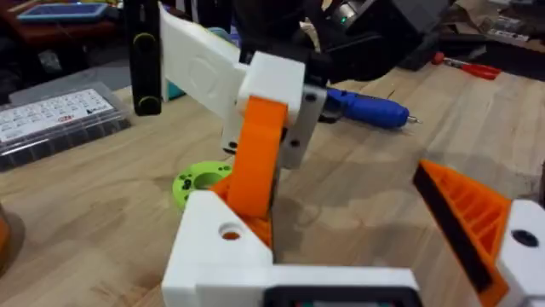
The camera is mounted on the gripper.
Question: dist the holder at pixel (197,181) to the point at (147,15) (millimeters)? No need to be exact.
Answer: They're about 207 millimeters apart.

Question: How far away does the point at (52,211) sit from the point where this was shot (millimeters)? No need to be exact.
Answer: 369 millimeters, roughly.

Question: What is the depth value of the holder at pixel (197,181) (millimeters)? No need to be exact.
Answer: Estimated at 401 millimeters.

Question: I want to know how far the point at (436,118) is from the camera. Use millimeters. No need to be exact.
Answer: The depth is 594 millimeters.

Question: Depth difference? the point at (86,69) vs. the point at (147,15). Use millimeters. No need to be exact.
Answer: About 1257 millimeters.

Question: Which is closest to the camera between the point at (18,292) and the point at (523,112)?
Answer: Should be the point at (18,292).

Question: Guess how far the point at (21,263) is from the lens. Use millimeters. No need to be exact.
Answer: Close to 314 millimeters.

